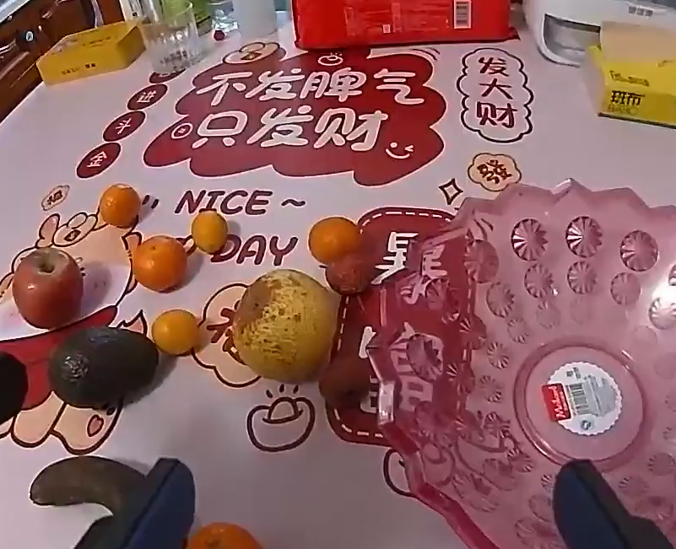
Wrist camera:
<question>Compare the depth of point (132, 83) and point (425, 217). Which is farther?</question>
<answer>Point (132, 83).</answer>
<question>Compare the depth of point (563, 548) and point (35, 402). Which is farther?</question>
<answer>Point (35, 402).</answer>
<question>Compare the depth of point (128, 21) and point (272, 537). Which is farther?</question>
<answer>Point (128, 21).</answer>
<question>How far apart are point (35, 402) and point (511, 476) in real space, point to point?</question>
<answer>35.0 centimeters.</answer>
<question>Depth of point (511, 476) from the viewer?</question>
<answer>25.9 centimeters.</answer>
<question>how far between point (425, 217) and point (272, 537)</question>
<answer>27.5 centimeters.</answer>
<question>distance point (563, 548) and point (128, 21)</question>
<answer>88.6 centimeters.</answer>
